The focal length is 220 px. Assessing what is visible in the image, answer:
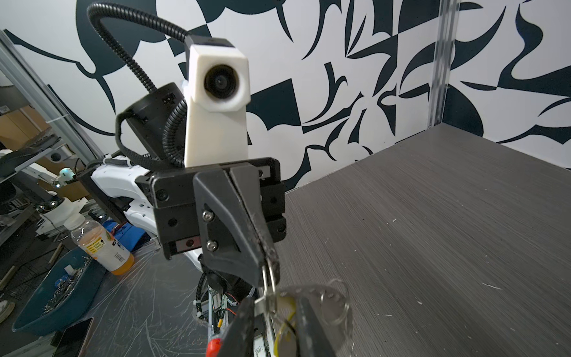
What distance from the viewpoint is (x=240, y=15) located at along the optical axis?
505 millimetres

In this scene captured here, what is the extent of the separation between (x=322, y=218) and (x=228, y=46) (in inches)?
19.68

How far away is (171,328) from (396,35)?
90.3cm

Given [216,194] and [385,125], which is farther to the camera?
[385,125]

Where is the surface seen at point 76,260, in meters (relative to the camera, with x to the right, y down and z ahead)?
(-0.668, 0.243, 0.663)

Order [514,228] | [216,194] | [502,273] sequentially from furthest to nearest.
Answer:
[514,228] > [502,273] > [216,194]

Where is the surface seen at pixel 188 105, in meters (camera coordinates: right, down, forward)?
(-0.062, -0.043, 0.138)

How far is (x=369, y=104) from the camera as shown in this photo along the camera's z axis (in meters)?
0.722

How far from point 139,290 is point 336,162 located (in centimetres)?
69.4

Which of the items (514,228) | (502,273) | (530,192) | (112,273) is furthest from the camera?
(112,273)

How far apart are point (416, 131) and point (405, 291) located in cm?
61.2

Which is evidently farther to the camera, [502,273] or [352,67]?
[352,67]

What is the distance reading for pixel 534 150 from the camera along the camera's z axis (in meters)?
0.579

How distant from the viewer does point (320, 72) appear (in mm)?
627

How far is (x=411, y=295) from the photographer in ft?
1.297

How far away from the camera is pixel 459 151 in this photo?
25.03 inches

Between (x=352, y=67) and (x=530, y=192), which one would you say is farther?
(x=352, y=67)

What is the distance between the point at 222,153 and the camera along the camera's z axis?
0.164 metres

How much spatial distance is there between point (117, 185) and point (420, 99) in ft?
2.919

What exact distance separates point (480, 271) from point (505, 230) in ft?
0.364

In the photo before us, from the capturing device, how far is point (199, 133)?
0.491 feet

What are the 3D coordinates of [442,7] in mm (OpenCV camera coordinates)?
(436, -444, 638)

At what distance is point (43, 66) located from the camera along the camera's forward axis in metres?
0.442
